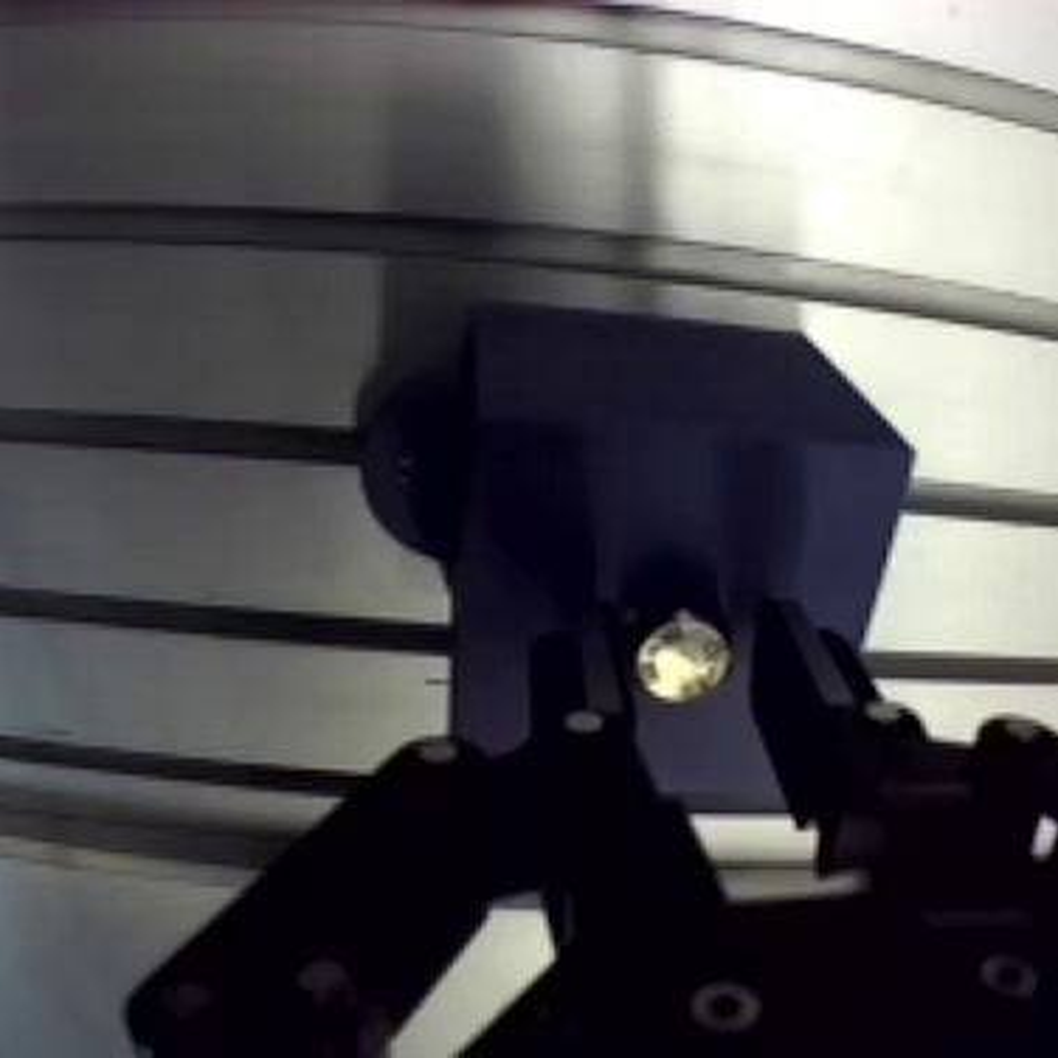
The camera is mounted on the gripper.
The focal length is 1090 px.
Is the shiny metal bolt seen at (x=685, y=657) too wide for a 3 centimetres grip? Write 1 for yes and 0 for no. 0
Centring the dark blue block seen at (x=690, y=468) horizontally in the frame: does it need to travel right or left? left
Which way does the shiny metal bolt have to go in the picture to reach the dark blue block seen at (x=690, y=468)? Up or down? up
